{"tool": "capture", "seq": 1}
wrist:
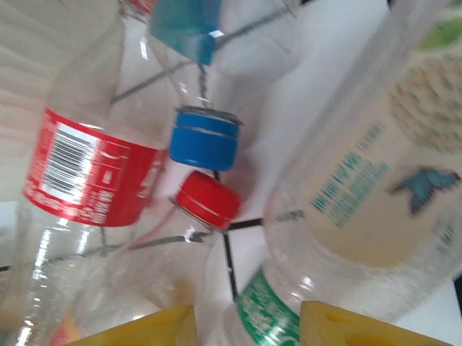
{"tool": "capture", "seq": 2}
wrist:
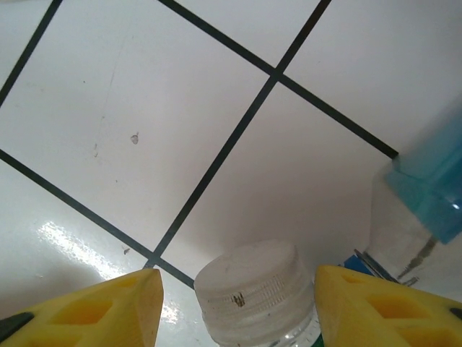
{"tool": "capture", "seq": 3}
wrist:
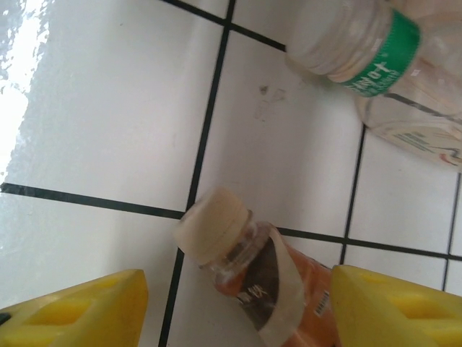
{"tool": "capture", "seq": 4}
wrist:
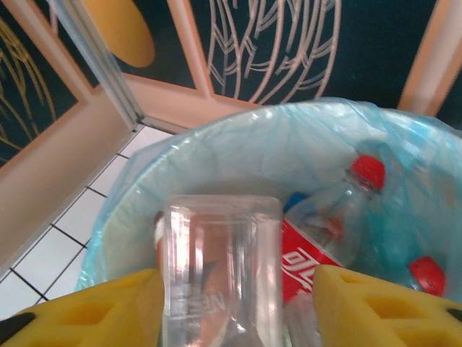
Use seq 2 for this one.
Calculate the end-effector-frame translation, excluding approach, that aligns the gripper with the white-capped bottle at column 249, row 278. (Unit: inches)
Right: 0.1in / up: 0.2in.

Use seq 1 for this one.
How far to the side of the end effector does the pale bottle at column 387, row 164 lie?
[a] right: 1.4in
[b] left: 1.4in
a

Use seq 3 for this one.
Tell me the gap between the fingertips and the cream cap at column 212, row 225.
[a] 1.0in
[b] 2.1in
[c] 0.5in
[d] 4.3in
a

